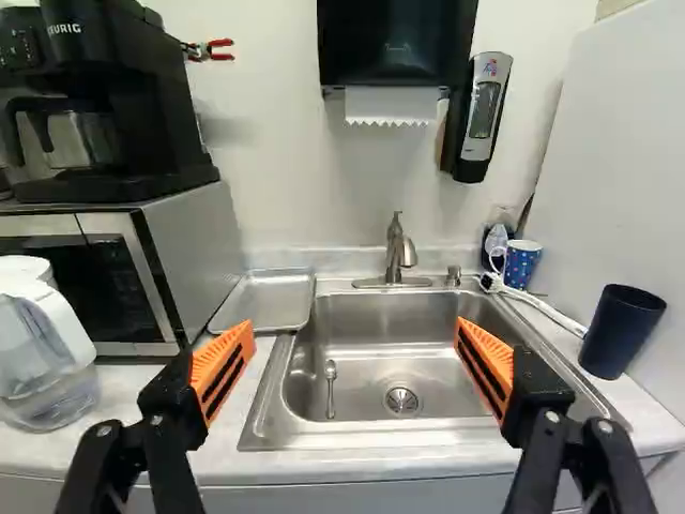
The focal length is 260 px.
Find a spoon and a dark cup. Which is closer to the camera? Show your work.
Spoon: pixel (331, 391), depth ≈ 69.7 cm
Dark cup: pixel (621, 334), depth ≈ 43.9 cm
Comparison: 43.9 < 69.7
Closer: dark cup
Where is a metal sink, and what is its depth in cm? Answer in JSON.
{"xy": [429, 436], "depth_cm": 39.8}
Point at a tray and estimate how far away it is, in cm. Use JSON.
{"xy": [265, 299], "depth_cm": 75.0}
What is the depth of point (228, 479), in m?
0.362
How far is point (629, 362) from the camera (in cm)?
46.2
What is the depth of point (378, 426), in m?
0.412
